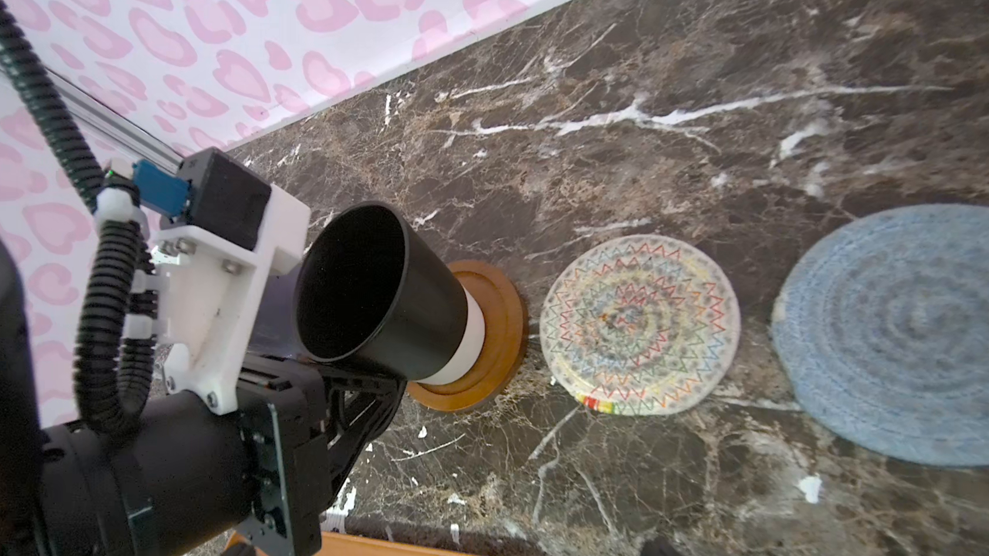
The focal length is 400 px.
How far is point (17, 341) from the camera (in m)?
0.075
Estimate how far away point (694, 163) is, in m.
0.245
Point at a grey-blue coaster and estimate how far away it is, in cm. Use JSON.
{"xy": [892, 312], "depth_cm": 17.7}
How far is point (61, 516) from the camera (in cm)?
11.2
